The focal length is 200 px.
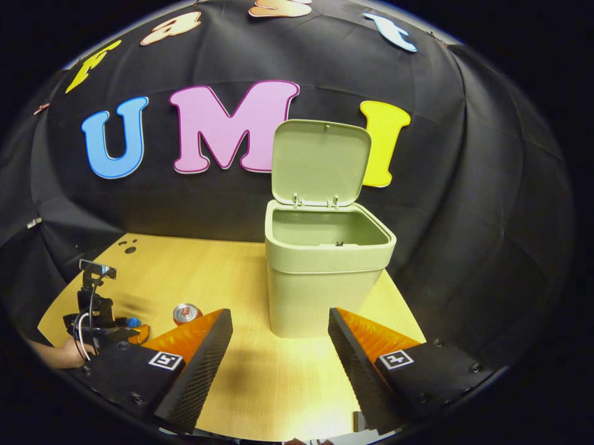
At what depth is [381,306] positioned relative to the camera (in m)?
0.469

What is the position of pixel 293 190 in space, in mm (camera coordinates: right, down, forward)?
(-6, -74, 402)

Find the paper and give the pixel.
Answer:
[133, 322]

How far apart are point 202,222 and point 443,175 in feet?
2.937

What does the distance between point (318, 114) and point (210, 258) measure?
2.024 feet

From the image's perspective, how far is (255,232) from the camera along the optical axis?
0.700 m

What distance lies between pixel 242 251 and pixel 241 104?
0.547 metres

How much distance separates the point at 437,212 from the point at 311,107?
0.603m

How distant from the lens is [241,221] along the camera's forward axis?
66.4cm

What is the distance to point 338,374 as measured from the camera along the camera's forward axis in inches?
10.87

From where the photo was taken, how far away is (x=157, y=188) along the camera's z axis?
1.763ft

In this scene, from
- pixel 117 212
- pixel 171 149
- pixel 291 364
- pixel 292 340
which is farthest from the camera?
pixel 117 212

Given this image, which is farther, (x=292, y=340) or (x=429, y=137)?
(x=429, y=137)

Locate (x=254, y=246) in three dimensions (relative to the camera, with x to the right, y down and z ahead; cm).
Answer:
(-15.9, 10.2, 73.7)

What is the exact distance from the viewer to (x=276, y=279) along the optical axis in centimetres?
27.5

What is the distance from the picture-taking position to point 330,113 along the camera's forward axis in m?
0.447

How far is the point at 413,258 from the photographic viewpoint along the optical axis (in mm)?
730

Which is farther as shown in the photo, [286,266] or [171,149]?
[171,149]

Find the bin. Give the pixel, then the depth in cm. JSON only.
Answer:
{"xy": [321, 272], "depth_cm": 26.5}
